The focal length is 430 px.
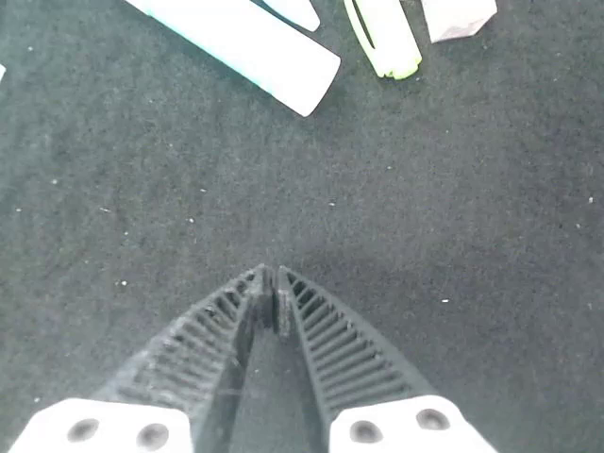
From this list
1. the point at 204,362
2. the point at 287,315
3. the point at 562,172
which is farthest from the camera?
the point at 562,172

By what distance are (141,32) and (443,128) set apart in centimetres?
10.7

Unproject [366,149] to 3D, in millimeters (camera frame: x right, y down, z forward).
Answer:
(24, -25, 144)

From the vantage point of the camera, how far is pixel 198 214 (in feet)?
0.463

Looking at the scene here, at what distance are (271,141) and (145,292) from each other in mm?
64

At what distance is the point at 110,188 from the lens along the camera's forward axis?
5.55 inches

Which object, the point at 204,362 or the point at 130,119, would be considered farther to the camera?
the point at 130,119

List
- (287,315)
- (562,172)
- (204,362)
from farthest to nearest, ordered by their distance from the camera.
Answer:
1. (562,172)
2. (287,315)
3. (204,362)

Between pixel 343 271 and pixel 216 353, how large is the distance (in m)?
0.058

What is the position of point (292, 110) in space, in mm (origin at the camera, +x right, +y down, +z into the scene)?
(-2, -38, 145)

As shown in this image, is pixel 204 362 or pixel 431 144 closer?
pixel 204 362

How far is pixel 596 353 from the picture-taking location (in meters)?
0.142

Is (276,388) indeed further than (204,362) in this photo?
Yes

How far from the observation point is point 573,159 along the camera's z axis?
0.481 feet

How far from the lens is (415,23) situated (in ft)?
0.488

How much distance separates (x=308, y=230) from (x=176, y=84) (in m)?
0.066

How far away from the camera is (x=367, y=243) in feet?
0.467

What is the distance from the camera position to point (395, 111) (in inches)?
5.74

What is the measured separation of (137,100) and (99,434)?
0.350ft

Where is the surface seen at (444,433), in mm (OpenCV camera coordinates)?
(25, 36, 73)

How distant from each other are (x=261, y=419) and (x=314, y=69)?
11.0 cm

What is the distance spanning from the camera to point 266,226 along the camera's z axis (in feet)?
0.465

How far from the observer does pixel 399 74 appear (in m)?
0.142
